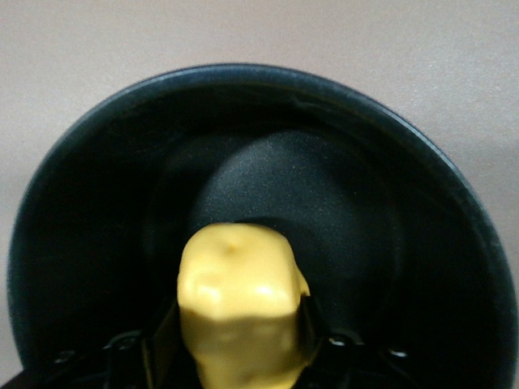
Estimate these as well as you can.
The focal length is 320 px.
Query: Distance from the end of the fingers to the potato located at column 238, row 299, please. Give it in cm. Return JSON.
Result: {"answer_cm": 3.1}
